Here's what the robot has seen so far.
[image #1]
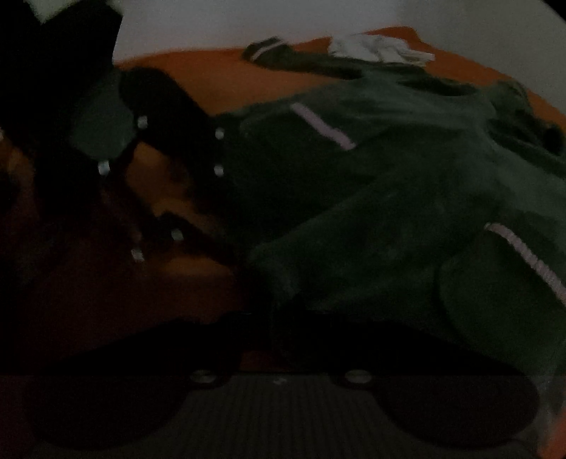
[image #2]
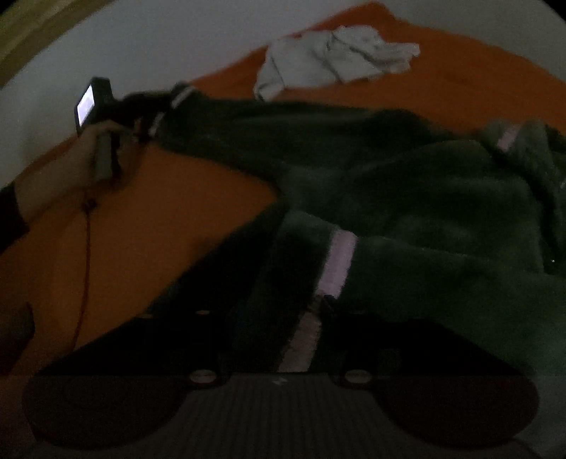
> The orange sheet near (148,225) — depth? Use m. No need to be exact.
0.28 m
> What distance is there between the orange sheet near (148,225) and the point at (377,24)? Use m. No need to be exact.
0.93 m
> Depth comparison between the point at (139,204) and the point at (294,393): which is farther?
the point at (139,204)
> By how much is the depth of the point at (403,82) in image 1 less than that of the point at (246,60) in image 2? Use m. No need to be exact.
0.21 m
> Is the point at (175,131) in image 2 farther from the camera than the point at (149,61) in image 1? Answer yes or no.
no
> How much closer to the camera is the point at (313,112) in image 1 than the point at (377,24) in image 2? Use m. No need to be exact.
0.32 m
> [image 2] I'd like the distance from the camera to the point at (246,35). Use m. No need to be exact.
0.56 m
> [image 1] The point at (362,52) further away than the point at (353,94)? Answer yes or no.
yes
